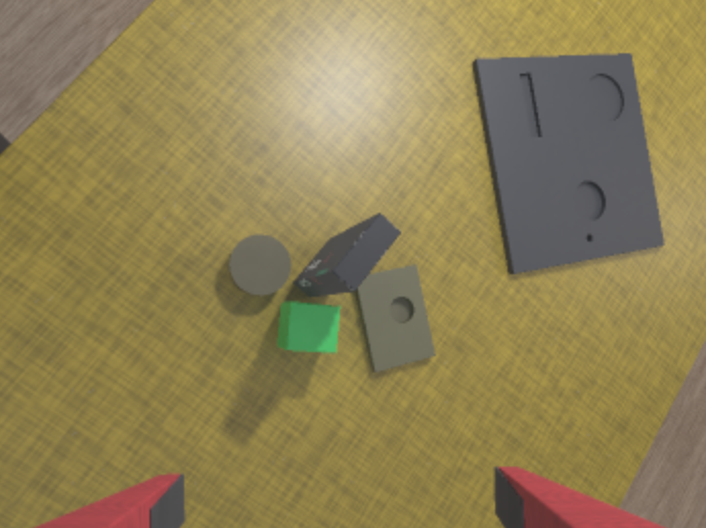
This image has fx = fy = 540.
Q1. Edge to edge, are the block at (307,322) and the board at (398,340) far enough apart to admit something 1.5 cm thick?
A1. Yes

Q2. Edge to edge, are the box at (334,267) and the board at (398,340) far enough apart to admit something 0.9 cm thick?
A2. Yes

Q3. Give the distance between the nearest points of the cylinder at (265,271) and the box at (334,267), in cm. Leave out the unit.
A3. 0.7

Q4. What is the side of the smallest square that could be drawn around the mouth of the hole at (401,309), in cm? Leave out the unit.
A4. 2.3

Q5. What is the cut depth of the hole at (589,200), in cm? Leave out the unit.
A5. 0.6

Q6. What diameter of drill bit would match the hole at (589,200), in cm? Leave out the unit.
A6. 3.9

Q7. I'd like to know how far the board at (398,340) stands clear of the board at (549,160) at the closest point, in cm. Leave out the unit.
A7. 9.4

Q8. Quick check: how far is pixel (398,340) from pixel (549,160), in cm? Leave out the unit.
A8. 23.1

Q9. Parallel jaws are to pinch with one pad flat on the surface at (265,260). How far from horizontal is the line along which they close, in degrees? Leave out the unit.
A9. 90

